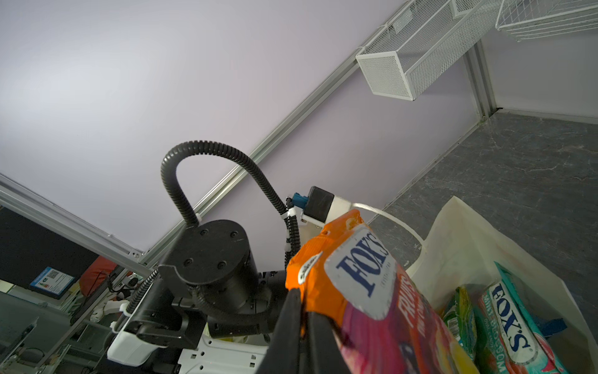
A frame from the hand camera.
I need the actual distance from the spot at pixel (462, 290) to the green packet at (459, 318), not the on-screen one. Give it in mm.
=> 41 mm
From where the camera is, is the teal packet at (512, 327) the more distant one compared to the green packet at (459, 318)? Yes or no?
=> no
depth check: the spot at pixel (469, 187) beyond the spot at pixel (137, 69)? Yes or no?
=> yes
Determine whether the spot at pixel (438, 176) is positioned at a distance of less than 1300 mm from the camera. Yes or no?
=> yes
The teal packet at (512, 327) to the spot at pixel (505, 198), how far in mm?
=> 330 mm
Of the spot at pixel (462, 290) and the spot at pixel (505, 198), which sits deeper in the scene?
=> the spot at pixel (505, 198)
